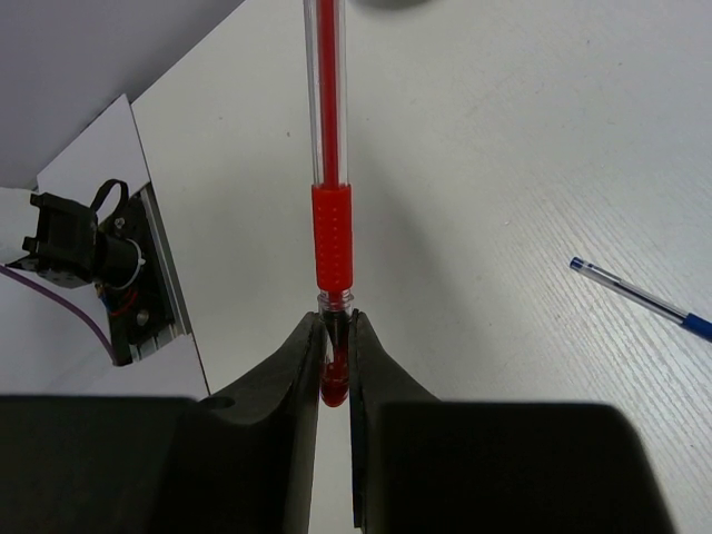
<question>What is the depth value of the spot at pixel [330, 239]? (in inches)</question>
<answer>4.6 inches</answer>
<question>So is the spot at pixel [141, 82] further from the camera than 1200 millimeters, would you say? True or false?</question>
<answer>false</answer>
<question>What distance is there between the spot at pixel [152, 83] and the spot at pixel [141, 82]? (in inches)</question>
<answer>0.6 inches</answer>
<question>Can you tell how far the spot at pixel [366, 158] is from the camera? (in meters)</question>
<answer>0.457 meters</answer>
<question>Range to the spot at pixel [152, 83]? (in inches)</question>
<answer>27.1 inches</answer>
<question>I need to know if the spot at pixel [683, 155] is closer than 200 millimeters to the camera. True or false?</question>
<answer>false</answer>
